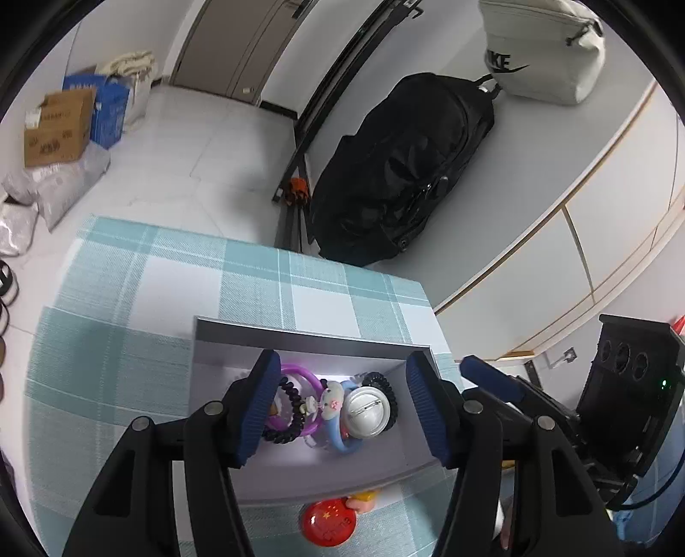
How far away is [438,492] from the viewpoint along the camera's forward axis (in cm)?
18.6

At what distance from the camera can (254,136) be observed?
1369mm

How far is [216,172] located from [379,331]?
3.510 ft

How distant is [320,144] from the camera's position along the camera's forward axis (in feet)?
3.703

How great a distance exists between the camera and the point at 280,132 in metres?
1.607

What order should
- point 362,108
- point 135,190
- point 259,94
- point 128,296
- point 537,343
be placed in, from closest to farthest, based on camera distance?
point 128,296, point 135,190, point 362,108, point 537,343, point 259,94

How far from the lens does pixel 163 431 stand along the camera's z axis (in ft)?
0.207

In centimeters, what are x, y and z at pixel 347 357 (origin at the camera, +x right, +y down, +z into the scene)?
(0.5, 4.8, 19.2)

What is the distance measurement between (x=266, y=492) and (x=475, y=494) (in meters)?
0.148

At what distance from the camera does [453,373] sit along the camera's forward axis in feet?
0.994

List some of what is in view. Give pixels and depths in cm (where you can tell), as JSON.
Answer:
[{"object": "small plush charm", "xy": [331, 401], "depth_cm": 16.5}, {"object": "tablecloth", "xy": [128, 334], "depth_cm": 14.2}, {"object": "red flag badge", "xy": [329, 522]}, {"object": "white round pin badge", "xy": [367, 412], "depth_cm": 18.6}, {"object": "purple ring", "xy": [299, 373]}, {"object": "grey open box", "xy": [213, 369], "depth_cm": 16.8}]

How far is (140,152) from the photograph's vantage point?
0.785m

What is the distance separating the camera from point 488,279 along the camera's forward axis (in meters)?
0.419

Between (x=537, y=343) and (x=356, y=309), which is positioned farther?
(x=537, y=343)

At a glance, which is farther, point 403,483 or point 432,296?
point 432,296

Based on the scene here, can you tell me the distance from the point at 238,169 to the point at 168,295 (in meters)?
1.124

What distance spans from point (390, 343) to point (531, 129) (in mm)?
438

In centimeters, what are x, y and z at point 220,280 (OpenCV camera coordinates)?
(-10.7, -1.0, 21.7)
